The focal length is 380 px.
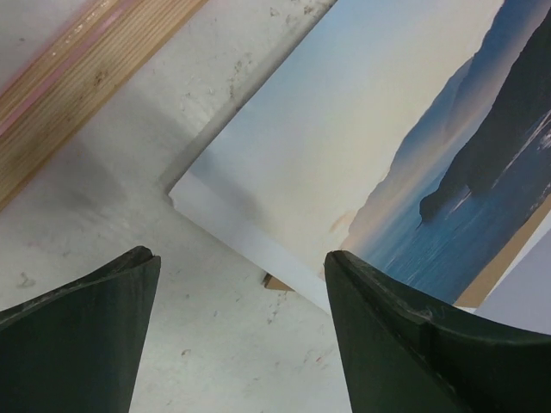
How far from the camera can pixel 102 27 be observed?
0.396ft

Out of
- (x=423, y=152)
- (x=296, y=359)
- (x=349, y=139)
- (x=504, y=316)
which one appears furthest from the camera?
(x=504, y=316)

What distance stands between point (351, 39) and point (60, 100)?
0.135 metres

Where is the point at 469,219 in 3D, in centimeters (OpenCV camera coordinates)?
(18.2, 1.2, 36.5)

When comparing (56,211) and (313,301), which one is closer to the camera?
(56,211)

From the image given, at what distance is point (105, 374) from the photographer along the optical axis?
0.093 m

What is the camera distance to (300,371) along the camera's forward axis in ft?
1.070

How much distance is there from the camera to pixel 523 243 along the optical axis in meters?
0.499

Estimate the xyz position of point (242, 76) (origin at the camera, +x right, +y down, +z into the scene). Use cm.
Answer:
(-1.5, -5.6, 16.1)

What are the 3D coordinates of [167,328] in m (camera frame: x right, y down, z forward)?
(-0.062, 0.069, 0.208)

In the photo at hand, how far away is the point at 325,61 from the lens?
182mm

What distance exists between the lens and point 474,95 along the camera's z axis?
0.267 meters

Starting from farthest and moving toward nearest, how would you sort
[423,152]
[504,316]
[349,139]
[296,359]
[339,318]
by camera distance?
[504,316], [296,359], [423,152], [349,139], [339,318]

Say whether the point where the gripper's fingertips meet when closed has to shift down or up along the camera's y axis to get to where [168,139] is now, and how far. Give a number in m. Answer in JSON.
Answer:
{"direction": "up", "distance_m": 0.046}

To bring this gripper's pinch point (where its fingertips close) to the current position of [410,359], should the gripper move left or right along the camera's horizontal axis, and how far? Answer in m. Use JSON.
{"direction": "right", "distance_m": 0.041}

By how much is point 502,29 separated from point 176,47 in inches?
8.64

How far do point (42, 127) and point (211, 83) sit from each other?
0.067 m

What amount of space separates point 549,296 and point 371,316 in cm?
58.9

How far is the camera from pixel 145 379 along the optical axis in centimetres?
21.8

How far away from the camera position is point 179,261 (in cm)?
19.0

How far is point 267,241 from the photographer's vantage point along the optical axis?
0.721ft

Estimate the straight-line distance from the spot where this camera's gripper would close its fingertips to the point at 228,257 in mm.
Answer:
62

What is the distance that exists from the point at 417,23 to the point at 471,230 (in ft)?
0.799

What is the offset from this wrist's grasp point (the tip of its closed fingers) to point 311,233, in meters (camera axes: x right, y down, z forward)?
(0.037, -0.001, 0.090)

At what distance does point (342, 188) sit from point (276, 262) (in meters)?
0.061

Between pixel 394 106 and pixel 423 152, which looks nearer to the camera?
pixel 394 106
